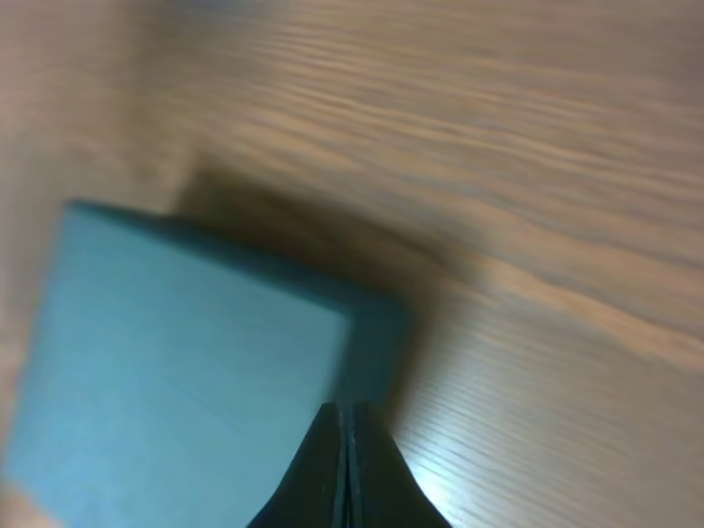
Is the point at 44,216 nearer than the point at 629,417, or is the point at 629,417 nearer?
the point at 629,417

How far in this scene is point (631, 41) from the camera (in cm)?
23.4

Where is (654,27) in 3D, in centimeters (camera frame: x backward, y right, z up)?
(-23.0, 14.6, 11.4)

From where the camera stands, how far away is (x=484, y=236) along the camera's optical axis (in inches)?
10.21

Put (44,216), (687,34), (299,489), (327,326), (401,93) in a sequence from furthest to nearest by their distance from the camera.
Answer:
(44,216) > (401,93) > (687,34) > (327,326) > (299,489)

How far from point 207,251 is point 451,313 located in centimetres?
13.5

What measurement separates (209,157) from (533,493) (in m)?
0.29

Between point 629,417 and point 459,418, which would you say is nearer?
point 629,417

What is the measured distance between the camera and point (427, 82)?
10.86 inches

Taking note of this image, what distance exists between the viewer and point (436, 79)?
0.898 feet

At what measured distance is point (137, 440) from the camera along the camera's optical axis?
24.7 cm

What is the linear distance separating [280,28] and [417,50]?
4.02 inches

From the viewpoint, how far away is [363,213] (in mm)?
289

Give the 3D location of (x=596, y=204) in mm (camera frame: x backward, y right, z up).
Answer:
(-237, 121, 29)

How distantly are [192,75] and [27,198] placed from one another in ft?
0.70

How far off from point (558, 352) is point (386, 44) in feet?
0.66

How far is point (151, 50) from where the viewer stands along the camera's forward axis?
1.214 ft

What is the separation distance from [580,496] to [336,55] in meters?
0.28

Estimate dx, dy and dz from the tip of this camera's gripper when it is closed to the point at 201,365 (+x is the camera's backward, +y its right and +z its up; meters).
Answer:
(-0.135, -0.071, -0.015)

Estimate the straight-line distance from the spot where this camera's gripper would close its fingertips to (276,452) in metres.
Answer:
0.13

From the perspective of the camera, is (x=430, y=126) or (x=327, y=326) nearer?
(x=327, y=326)

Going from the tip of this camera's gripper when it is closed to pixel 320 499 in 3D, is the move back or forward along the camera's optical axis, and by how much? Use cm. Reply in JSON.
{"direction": "back", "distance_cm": 3.6}

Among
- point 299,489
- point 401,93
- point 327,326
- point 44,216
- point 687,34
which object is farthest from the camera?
point 44,216

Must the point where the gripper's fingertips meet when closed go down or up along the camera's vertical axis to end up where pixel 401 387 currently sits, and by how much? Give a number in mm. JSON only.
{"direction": "down", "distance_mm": 37}

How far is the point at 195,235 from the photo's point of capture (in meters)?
0.30

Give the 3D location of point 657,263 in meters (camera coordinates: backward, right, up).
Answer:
(-0.226, 0.144, 0.000)

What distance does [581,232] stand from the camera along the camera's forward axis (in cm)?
24.0
